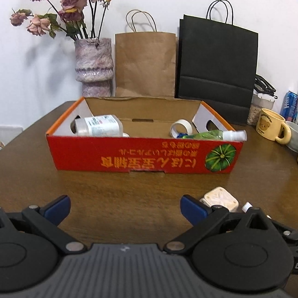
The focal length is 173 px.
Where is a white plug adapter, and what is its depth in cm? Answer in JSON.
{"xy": [219, 199], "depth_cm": 19.2}
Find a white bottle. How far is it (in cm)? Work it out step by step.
Position in the image: (99, 126)
Edges: (75, 125), (122, 125)
Apparent span = 122 - 75 = 47 px
Real span ≈ 8.8 cm
Distance = focal length × real span / apparent span = 173 × 8.8 / 47 = 32.4 cm
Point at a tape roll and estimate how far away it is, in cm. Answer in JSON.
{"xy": [181, 128], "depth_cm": 36.4}
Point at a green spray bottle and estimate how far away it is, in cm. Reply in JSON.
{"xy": [212, 135], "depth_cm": 27.4}
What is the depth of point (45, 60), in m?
0.613
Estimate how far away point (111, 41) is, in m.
0.532
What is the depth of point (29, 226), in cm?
7.7
